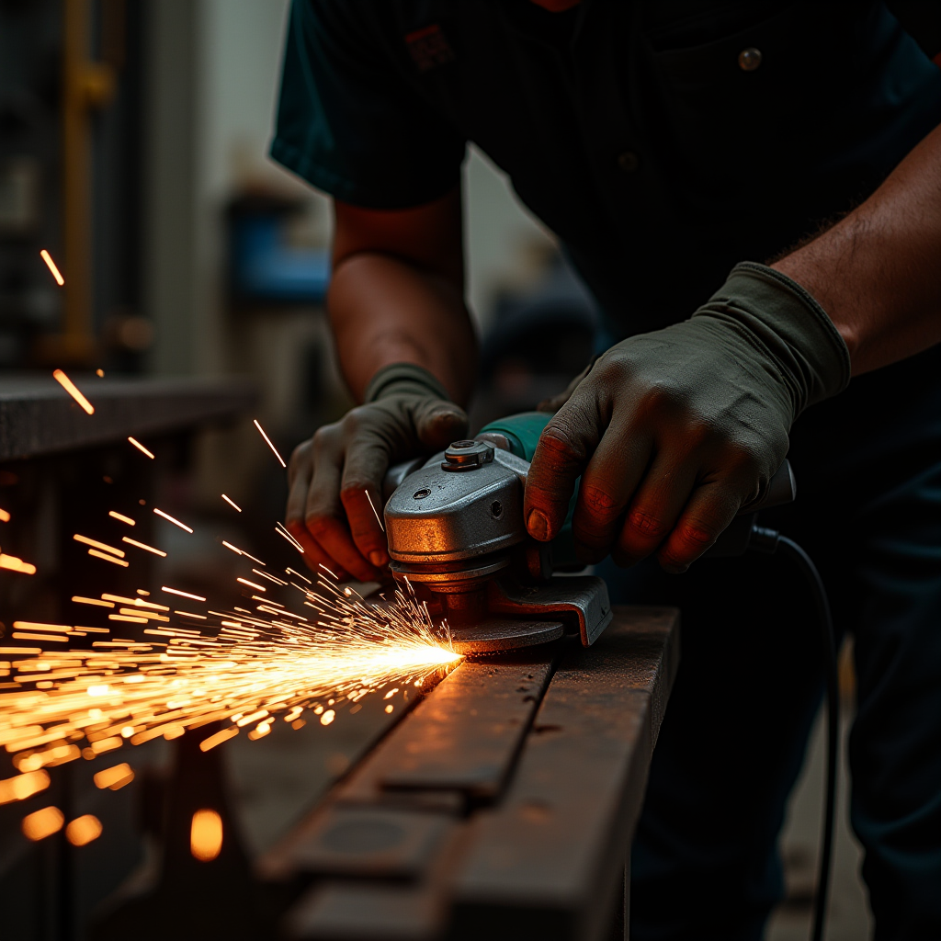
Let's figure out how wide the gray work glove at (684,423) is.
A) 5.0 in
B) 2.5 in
A
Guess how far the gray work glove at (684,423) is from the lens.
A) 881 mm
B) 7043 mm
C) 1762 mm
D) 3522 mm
A
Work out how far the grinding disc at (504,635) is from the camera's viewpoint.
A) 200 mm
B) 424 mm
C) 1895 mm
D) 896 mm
D
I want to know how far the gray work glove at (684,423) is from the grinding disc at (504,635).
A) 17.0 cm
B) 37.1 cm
A
